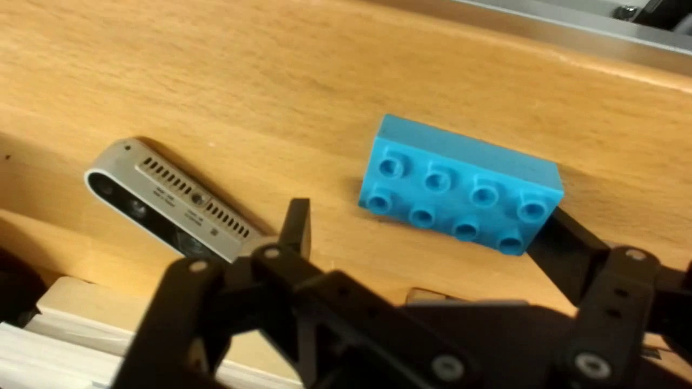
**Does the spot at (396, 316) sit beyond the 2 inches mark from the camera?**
Yes

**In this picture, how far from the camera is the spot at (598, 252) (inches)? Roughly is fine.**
Close to 5 inches.

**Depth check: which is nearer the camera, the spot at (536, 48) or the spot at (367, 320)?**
I'd say the spot at (367, 320).

